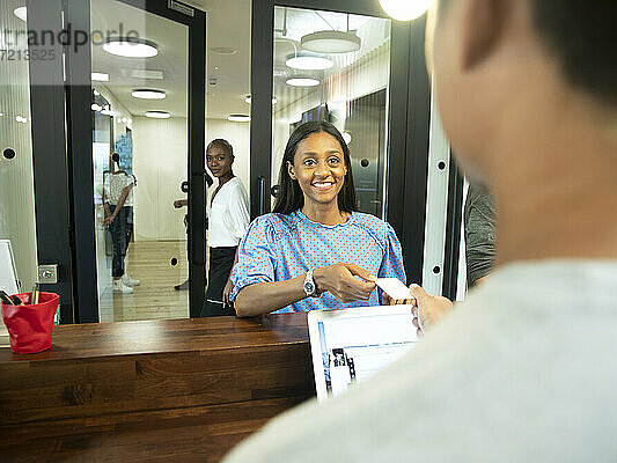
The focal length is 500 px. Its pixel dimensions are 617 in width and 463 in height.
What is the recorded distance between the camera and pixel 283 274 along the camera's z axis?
1.87m

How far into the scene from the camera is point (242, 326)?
136cm

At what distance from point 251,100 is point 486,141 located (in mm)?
2436

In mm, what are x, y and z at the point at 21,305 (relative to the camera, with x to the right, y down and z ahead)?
(-634, 162, 1118)

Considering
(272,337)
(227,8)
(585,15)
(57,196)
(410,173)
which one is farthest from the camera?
(227,8)

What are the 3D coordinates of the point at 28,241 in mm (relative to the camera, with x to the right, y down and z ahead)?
(-1293, 45, 2337)

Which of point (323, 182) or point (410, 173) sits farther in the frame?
point (410, 173)

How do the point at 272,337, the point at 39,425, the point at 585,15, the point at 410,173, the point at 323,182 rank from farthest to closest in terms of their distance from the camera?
1. the point at 410,173
2. the point at 323,182
3. the point at 272,337
4. the point at 39,425
5. the point at 585,15

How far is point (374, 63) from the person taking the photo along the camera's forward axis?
282 cm

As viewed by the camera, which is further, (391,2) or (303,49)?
(303,49)

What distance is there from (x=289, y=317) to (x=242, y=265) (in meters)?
0.41

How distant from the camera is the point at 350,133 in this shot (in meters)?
2.83

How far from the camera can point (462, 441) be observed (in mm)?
209

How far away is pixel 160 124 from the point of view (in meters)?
2.90

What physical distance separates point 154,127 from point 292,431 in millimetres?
2895

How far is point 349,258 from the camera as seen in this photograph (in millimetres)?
1932

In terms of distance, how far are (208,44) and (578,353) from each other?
4.61m

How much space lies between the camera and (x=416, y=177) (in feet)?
9.54

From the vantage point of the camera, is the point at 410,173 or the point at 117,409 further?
the point at 410,173

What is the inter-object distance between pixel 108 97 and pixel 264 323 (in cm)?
171

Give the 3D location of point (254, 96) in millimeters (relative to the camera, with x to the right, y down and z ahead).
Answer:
(-282, -701, 2610)

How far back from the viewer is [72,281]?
2408mm

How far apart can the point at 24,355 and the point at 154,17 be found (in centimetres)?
211
